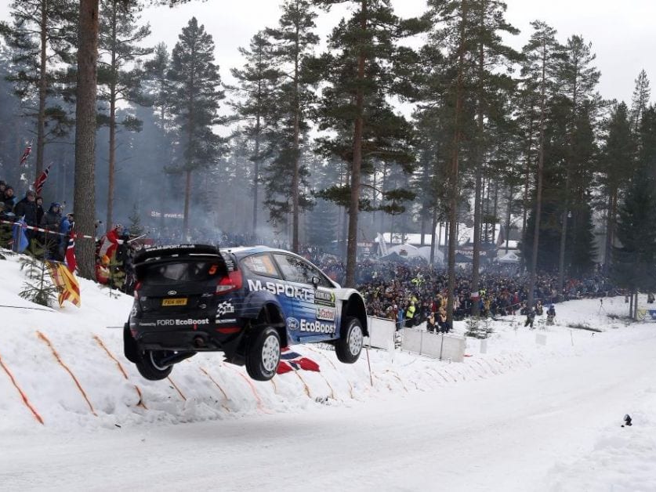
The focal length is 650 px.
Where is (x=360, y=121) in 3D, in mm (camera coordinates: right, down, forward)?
(1283, -4857, 25317)

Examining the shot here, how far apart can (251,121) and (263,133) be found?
1.42 m

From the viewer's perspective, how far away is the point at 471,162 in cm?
3685

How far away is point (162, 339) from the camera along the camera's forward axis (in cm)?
858

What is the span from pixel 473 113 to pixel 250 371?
28956mm

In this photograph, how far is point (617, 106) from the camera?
210ft

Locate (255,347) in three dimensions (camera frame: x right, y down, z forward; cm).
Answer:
(-96, 134, 853)

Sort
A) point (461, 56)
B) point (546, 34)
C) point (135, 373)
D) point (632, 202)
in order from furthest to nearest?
point (632, 202)
point (546, 34)
point (461, 56)
point (135, 373)

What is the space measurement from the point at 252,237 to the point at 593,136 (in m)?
30.6

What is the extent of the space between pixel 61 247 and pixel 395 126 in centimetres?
1410

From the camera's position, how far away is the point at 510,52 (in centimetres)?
3457

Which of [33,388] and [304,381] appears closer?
[33,388]

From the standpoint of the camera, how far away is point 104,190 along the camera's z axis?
234 ft

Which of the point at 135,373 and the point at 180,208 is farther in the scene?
the point at 180,208

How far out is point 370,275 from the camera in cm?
4051

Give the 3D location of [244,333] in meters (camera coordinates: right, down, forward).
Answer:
(-1.11, 1.17, 8.64)

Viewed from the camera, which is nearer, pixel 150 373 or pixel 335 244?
pixel 150 373

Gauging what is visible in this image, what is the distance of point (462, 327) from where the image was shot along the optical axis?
32818mm

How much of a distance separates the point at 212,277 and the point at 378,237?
58.5 meters

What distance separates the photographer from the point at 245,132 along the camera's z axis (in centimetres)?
4791

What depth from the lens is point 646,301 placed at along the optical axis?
190 feet

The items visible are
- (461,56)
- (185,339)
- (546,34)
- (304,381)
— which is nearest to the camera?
(185,339)

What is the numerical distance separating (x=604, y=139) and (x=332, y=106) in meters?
41.9
